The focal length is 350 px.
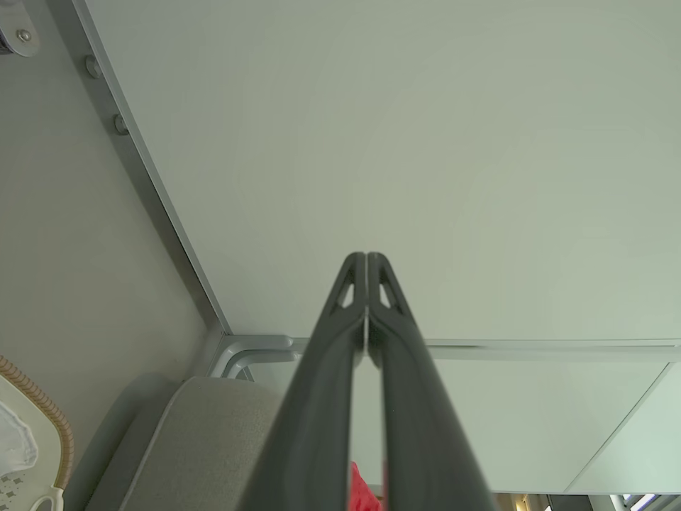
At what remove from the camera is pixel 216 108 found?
0.550m

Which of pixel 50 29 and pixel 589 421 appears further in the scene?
pixel 589 421

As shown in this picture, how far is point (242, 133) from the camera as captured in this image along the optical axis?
570mm

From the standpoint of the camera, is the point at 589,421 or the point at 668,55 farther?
the point at 589,421

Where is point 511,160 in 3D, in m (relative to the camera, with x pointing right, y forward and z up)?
(0.279, 0.539, 0.154)

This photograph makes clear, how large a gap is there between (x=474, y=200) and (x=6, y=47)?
69.2 centimetres

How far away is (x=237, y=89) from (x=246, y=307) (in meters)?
0.494

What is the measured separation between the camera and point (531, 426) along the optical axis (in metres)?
1.044

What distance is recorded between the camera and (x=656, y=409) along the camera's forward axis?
99.8 cm

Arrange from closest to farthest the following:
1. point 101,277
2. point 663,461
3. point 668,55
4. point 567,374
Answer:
1. point 668,55
2. point 101,277
3. point 567,374
4. point 663,461

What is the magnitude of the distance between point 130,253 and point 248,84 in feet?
1.325

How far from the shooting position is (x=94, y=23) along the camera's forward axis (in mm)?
492

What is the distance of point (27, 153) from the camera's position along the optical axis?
483mm

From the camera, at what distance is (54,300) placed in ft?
1.718

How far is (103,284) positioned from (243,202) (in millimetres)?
282

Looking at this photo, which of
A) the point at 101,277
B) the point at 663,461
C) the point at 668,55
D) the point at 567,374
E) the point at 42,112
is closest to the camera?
the point at 668,55

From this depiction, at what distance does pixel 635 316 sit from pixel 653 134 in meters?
0.439

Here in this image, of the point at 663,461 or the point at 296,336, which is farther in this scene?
the point at 663,461

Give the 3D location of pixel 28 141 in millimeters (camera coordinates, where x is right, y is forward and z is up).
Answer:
(-444, 484, 162)

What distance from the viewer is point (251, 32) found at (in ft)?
1.561

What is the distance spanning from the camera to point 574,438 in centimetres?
106.6

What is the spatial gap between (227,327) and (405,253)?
19.74 inches

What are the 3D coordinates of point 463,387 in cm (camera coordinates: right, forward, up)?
(34.2, 94.4, -36.3)
